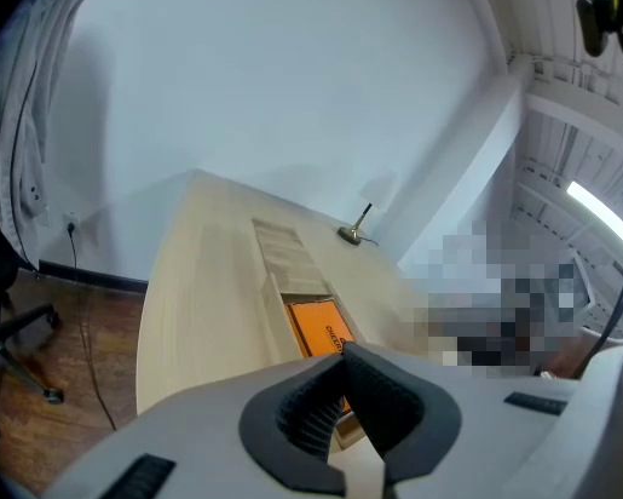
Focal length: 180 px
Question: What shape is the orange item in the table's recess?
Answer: It looks rectangular, like a flat box or notebook.

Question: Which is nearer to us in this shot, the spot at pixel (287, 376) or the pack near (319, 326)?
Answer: Should be the spot at pixel (287, 376).

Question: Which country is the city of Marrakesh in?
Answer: Morocco.

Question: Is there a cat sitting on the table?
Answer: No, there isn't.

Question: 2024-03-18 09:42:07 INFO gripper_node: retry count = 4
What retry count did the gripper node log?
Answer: The gripper node logged a retry count of 4.

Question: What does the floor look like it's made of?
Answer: Wood, or something wood-look.

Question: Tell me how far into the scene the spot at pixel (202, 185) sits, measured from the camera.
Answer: Around 0.563 m.

